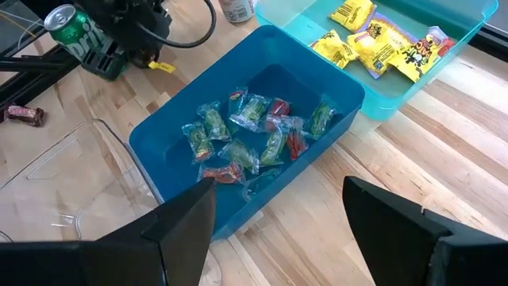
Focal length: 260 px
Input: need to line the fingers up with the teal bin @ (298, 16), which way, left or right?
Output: right
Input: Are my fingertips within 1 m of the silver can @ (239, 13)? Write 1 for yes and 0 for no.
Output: 1
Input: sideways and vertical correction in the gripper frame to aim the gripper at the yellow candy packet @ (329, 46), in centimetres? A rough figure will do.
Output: 9 cm right; 6 cm up
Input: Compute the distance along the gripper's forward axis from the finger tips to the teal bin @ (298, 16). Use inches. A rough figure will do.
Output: approximately 16 in
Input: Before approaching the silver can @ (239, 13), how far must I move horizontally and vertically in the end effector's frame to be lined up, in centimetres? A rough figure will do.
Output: 5 cm left; 11 cm up
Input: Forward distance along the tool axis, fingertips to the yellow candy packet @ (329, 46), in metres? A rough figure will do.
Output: approximately 0.31 m
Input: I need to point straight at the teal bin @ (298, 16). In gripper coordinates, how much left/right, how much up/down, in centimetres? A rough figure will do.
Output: 6 cm right; 11 cm up
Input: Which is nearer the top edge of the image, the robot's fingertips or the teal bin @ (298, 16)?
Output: the teal bin @ (298, 16)
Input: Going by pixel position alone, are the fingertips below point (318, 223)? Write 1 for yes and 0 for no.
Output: 0
